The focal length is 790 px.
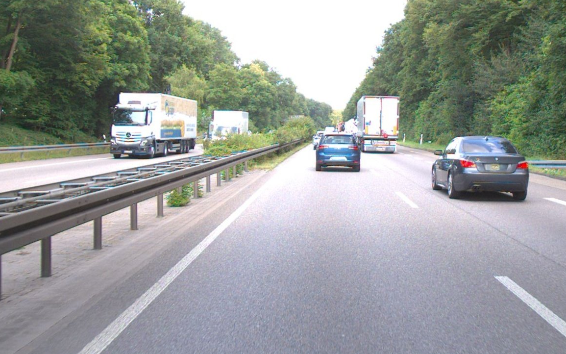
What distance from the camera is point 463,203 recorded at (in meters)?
17.2

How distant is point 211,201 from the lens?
17.6m

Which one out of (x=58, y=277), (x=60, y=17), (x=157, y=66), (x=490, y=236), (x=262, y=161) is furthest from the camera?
(x=157, y=66)

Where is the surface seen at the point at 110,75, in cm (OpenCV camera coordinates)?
(-1375, -776, 6397)

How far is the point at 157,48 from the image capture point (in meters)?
77.4

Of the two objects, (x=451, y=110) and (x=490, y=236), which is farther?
(x=451, y=110)

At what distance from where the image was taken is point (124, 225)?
13.9 meters

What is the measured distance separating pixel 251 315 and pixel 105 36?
54.2m

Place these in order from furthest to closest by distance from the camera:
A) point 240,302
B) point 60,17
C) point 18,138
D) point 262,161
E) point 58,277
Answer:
1. point 60,17
2. point 18,138
3. point 262,161
4. point 58,277
5. point 240,302

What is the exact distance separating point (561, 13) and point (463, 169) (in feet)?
69.0

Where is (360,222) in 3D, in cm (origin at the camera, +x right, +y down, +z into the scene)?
(131, 74, 1341)

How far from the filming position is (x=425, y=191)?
66.8ft

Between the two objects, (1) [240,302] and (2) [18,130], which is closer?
(1) [240,302]

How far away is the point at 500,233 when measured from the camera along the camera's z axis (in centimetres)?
1214

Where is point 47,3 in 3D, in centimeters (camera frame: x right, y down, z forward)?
(-1569, -1102, 5337)

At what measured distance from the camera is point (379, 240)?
11184mm

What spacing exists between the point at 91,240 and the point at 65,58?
154ft

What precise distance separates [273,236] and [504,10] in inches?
1863

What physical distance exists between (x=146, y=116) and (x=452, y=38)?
26418 millimetres

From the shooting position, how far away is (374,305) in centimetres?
709

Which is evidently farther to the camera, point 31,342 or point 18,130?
point 18,130

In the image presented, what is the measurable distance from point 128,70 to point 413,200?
168 feet

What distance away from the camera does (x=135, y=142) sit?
5006 cm
